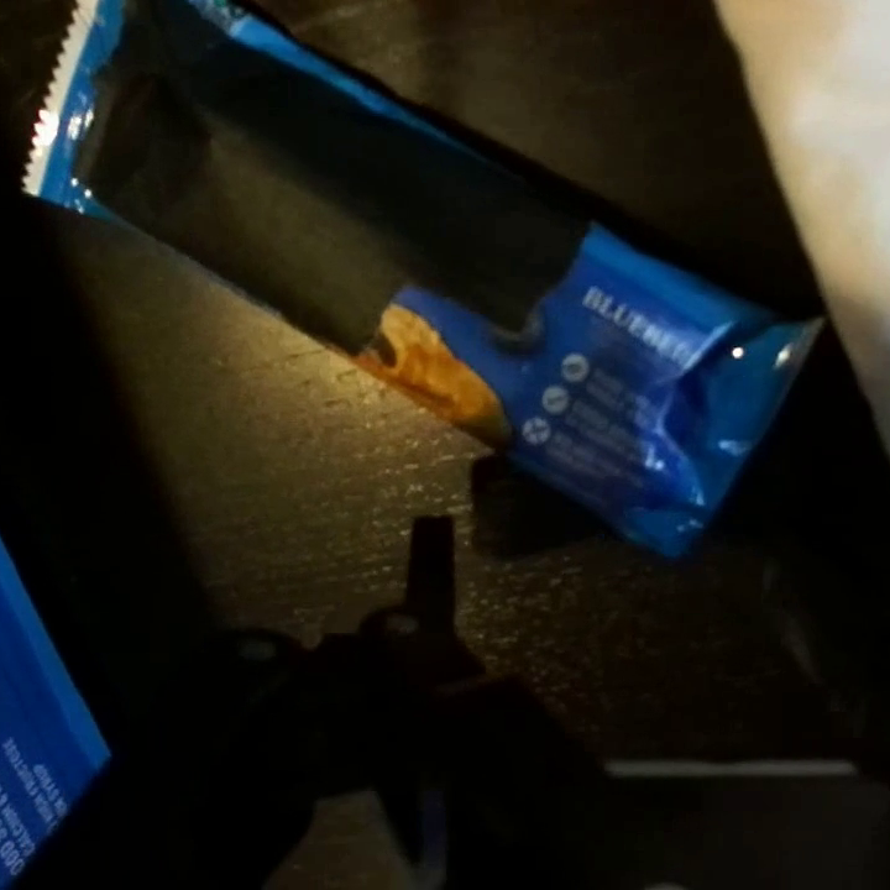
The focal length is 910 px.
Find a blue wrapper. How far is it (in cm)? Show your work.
Pixel: (619, 381)
Edge pixels: (58, 68), (753, 446)
Size in the image = sqrt((753 - 58)^2 + (446 - 68)^2) = 791 px
Physical size: about 13.0 cm
Depth = focal length * physical size / size in the image = 910 * 13.0 / 791 = 15.0 cm
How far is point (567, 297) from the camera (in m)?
0.142
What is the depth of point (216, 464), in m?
0.194
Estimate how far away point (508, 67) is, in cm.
14.6
